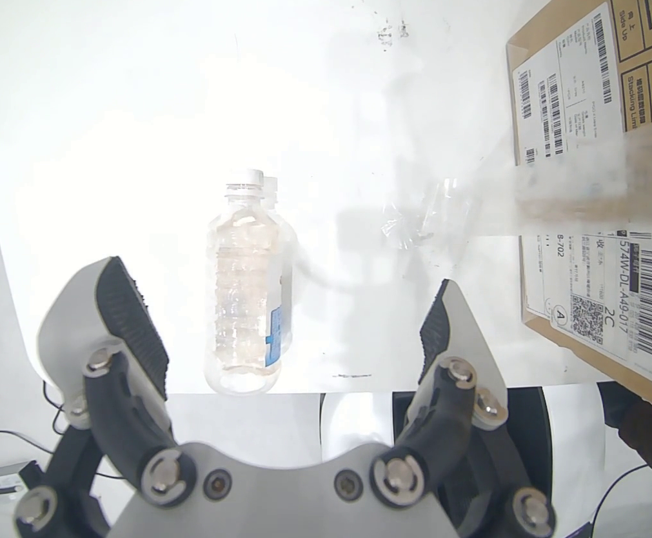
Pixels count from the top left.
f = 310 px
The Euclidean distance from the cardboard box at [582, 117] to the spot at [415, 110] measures 0.113 m.
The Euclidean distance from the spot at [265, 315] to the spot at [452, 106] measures 0.229 m.
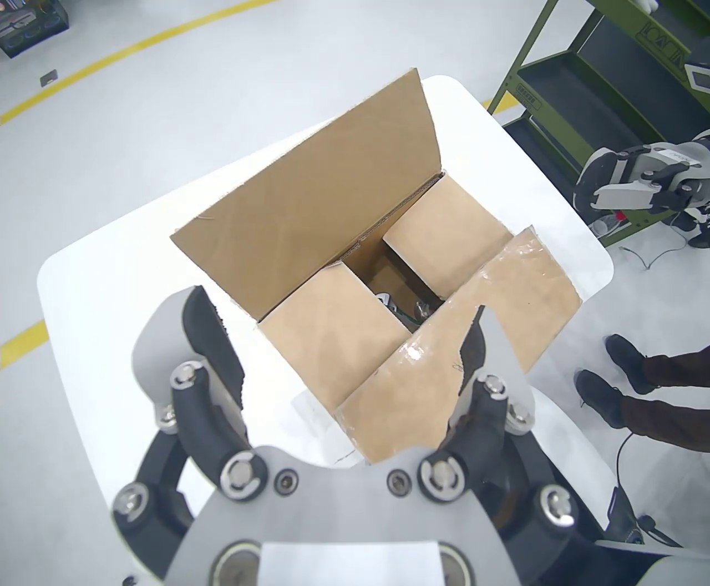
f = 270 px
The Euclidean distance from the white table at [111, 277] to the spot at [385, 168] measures 0.511 m.
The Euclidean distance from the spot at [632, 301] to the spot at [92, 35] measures 3.421 m.
